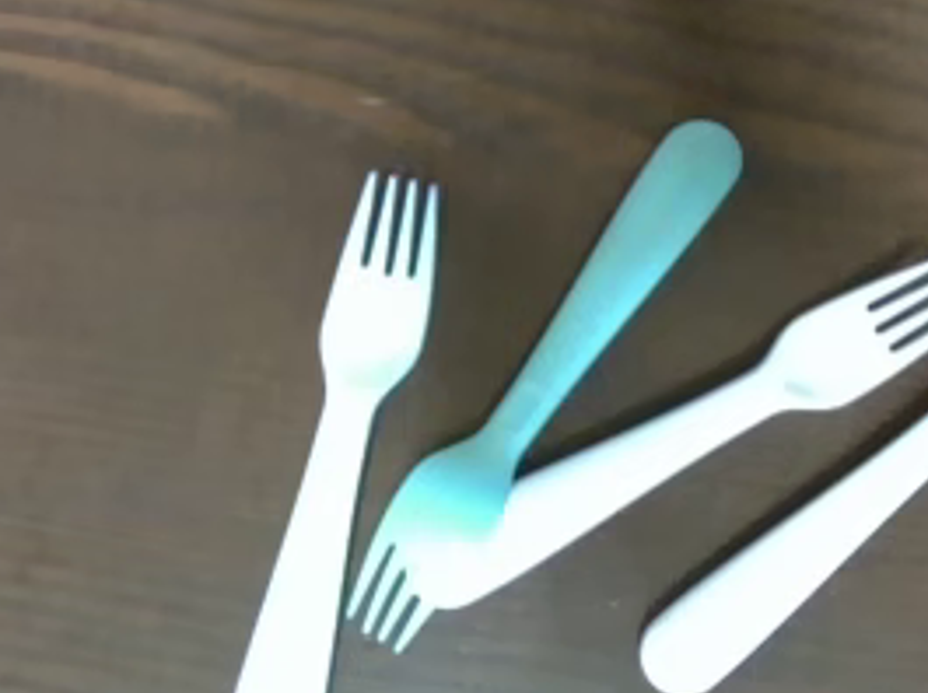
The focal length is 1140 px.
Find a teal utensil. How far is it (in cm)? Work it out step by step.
Location: (449, 505)
Edge pixels: (360, 623), (728, 133)
Size in pixels = √((728 - 360)² + (623 - 133)²) = 613 px
True size ≈ 16.1 cm
Distance = focal length × true size / size in pixels = 1140 × 16.1 / 613 = 29.9 cm
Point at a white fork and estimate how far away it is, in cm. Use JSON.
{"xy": [386, 267], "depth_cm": 29.5}
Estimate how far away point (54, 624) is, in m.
0.284
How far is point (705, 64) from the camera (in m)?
0.309
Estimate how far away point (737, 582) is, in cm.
29.1
